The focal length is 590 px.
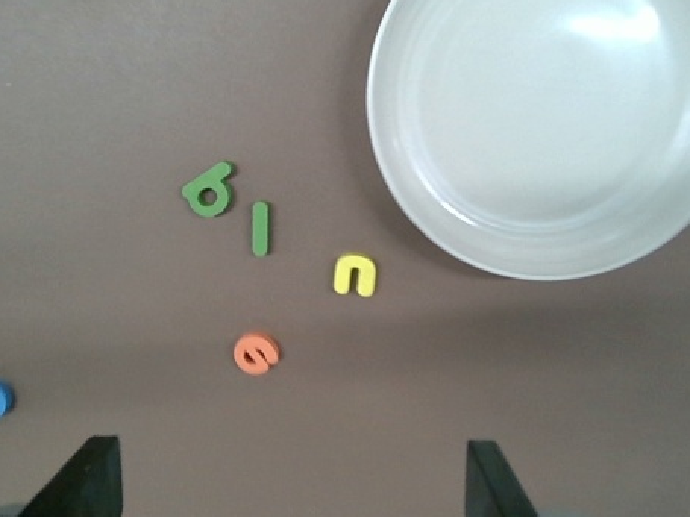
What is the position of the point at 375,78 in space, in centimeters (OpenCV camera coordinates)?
(1.6, -9.3, 30.0)

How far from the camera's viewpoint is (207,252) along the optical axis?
0.355 m

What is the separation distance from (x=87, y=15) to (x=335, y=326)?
23.0 centimetres

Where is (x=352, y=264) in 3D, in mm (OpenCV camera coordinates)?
(4, 3, 348)

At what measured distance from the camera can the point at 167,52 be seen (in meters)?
0.325

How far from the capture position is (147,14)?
1.049ft

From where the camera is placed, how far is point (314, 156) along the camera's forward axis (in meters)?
0.337

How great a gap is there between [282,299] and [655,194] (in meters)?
0.222

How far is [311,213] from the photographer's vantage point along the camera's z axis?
0.346m

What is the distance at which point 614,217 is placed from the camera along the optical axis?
1.088 feet

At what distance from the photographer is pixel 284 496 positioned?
0.397 m

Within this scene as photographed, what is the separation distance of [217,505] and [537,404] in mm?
223

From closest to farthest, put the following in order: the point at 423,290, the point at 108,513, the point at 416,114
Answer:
the point at 108,513, the point at 416,114, the point at 423,290

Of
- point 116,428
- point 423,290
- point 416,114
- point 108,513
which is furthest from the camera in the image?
point 116,428

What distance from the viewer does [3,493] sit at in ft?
1.330

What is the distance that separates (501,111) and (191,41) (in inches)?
6.96

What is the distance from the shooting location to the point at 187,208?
0.348m

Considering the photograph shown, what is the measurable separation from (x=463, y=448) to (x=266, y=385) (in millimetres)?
133

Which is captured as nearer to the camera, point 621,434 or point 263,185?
point 263,185

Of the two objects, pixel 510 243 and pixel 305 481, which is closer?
pixel 510 243

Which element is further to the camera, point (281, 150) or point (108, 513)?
point (281, 150)

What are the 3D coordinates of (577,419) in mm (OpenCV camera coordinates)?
(146, 101, 374)

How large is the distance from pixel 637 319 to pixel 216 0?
308mm
